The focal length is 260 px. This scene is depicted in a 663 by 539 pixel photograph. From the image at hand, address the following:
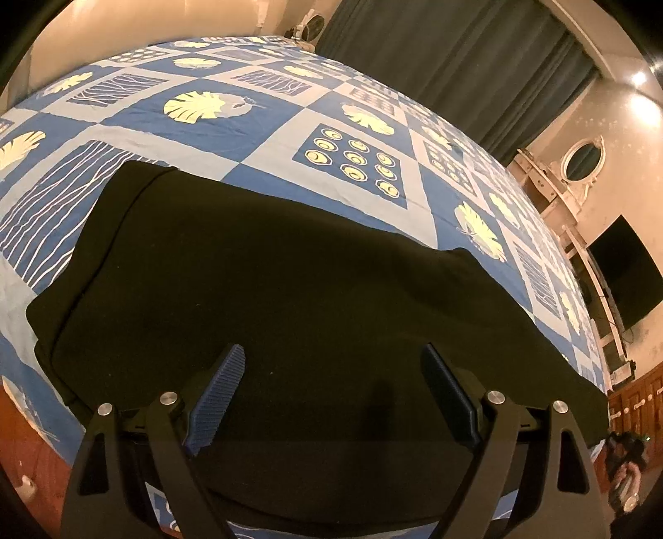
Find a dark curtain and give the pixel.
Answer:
(456, 54)

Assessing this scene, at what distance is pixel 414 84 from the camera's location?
2.038m

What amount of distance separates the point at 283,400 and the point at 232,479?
4.6 cm

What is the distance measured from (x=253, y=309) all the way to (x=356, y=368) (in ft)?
0.209

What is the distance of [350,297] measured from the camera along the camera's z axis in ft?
0.502

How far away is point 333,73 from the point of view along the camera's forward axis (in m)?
0.746

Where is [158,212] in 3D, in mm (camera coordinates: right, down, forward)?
(-102, -38, 119)

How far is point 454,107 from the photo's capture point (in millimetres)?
2122

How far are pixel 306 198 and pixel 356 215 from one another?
0.051 m

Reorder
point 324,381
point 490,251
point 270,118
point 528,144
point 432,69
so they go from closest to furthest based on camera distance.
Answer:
point 324,381, point 270,118, point 490,251, point 432,69, point 528,144

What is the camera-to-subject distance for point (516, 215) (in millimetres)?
618

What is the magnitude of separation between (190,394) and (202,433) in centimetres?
1.4

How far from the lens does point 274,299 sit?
0.133m

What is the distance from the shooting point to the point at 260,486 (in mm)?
74

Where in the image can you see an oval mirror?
(584, 159)

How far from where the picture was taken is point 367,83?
0.880 meters

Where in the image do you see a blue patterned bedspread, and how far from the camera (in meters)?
(216, 108), 0.267 meters

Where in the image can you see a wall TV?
(625, 273)

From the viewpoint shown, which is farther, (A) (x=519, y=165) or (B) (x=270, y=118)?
(A) (x=519, y=165)

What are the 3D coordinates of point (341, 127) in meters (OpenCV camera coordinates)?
(0.016, -0.252, 0.376)

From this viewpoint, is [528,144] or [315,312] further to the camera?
[528,144]
